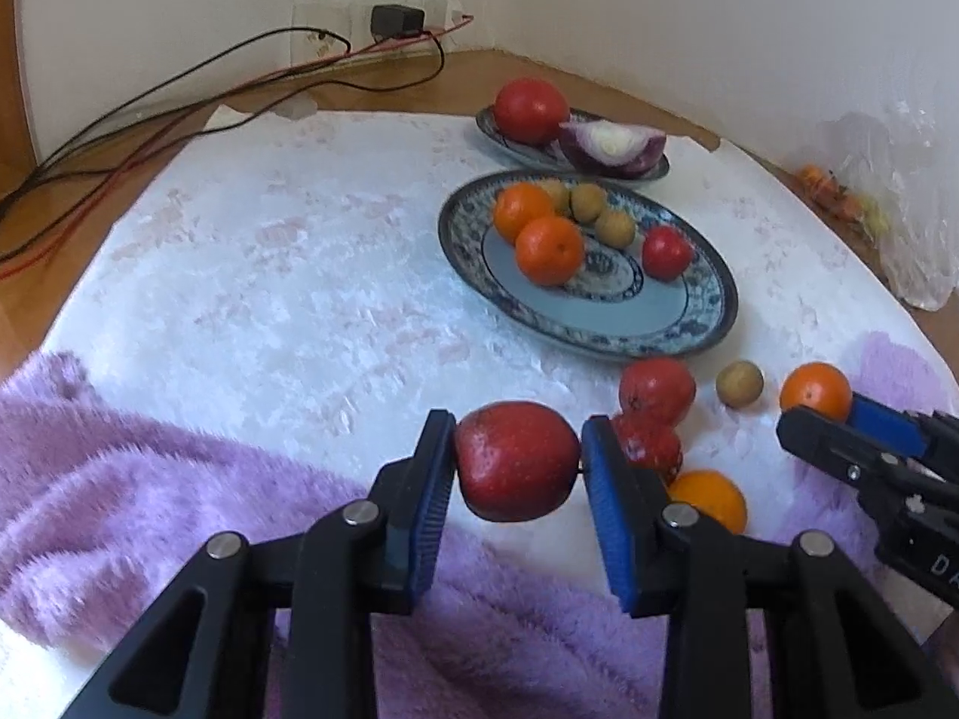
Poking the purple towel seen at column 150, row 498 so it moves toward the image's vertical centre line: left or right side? Left.
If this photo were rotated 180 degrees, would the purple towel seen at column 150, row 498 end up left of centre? No.
